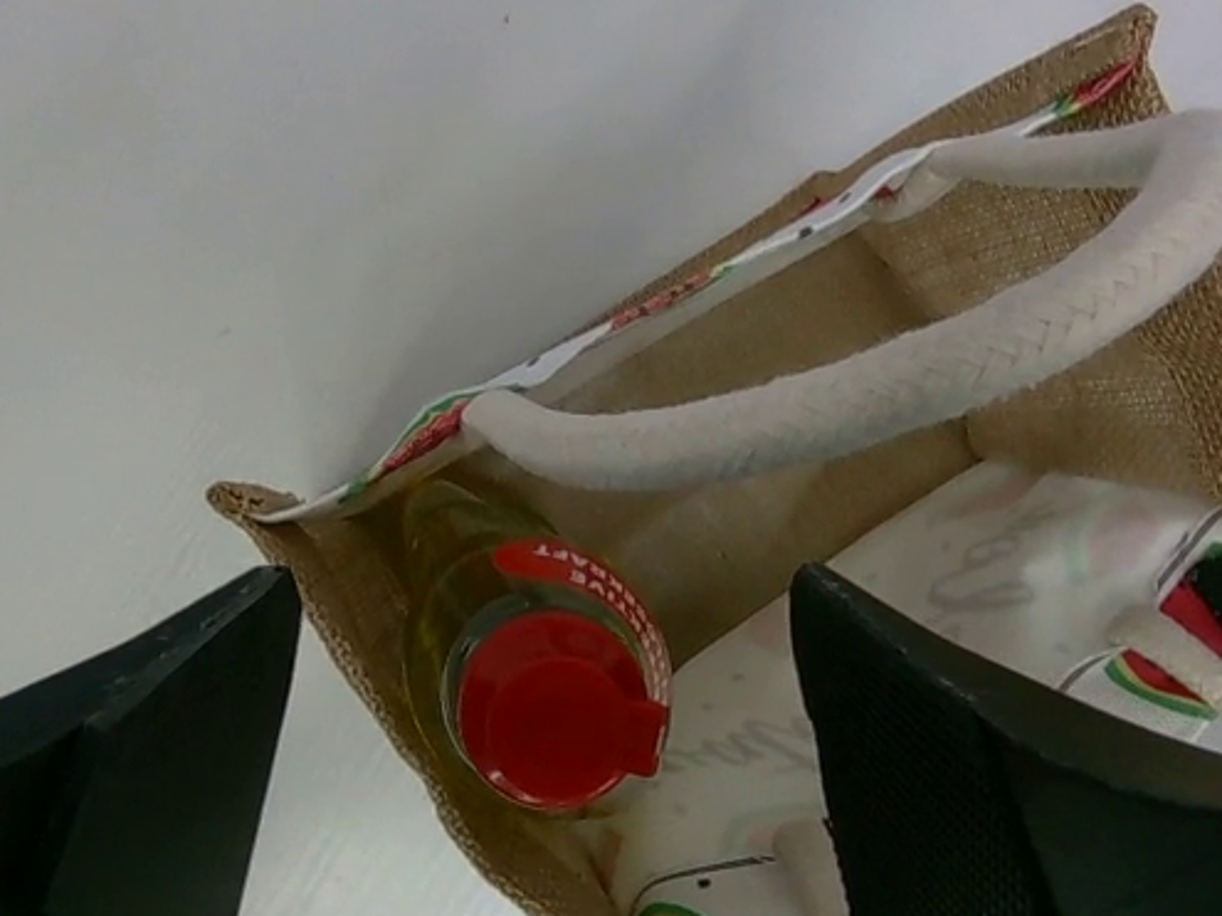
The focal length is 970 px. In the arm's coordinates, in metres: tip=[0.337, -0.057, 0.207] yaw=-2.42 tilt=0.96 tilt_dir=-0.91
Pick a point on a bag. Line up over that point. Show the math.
Bag: at (1171, 401)
Going straight down, the gripper lands at: (532, 588)
Offset right in the picture ≈ 0.160 m
Offset up in the picture ≈ 0.041 m
Picture right, in the arm's axes = (cos(yaw), sin(yaw)) = (cos(-2.42), sin(-2.42)) = (-0.751, -0.661)
Picture up, in the arm's axes = (-sin(yaw), cos(yaw)) = (0.661, -0.751)
Move = offset right × picture right + offset up × picture up = 0.160 × (-0.751, -0.661) + 0.041 × (0.661, -0.751) = (-0.093, -0.137) m
Goal = tip + move = (0.337, -0.057) + (-0.093, -0.137) = (0.244, -0.194) m
Length of the move = √((-0.093)² + (-0.137)²) = 0.166 m
Lined up before moving (within 0.02 m)? 0.166 ≥ 0.02, so no
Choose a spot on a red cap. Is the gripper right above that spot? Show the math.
Red cap: at (556, 717)
Going straight down, the gripper lands at: (532, 588)
Offset right in the picture ≈ 0.003 m
Offset up in the picture ≈ -0.019 m
Picture right, in the arm's axes = (cos(yaw), sin(yaw)) = (cos(-2.42), sin(-2.42)) = (-0.751, -0.661)
Picture up, in the arm's axes = (-sin(yaw), cos(yaw)) = (0.661, -0.751)
Move = offset right × picture right + offset up × picture up = 0.003 × (-0.751, -0.661) + (-0.019) × (0.661, -0.751) = (-0.015, 0.012) m
Goal = tip + move = (0.337, -0.057) + (-0.015, 0.012) = (0.322, -0.045) m
Length of the move = √((-0.015)² + 0.012²) = 0.019 m
Lined up (within 0.02 m)? 0.019 < 0.02, so yes
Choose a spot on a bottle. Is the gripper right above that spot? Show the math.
Bottle: at (534, 655)
Going straight down, the gripper lands at: (532, 588)
Offset right in the picture ≈ -0.001 m
Offset up in the picture ≈ -0.010 m
Picture right, in the arm's axes = (cos(yaw), sin(yaw)) = (cos(-2.42), sin(-2.42)) = (-0.751, -0.661)
Picture up, in the arm's axes = (-sin(yaw), cos(yaw)) = (0.661, -0.751)
Move = offset right × picture right + offset up × picture up = -0.001 × (-0.751, -0.661) + (-0.010) × (0.661, -0.751) = (-0.006, 0.008) m
Goal = tip + move = (0.337, -0.057) + (-0.006, 0.008) = (0.331, -0.049) m
Length of the move = √((-0.006)² + 0.008²) = 0.010 m
Lined up (within 0.02 m)? 0.010 < 0.02, so yes
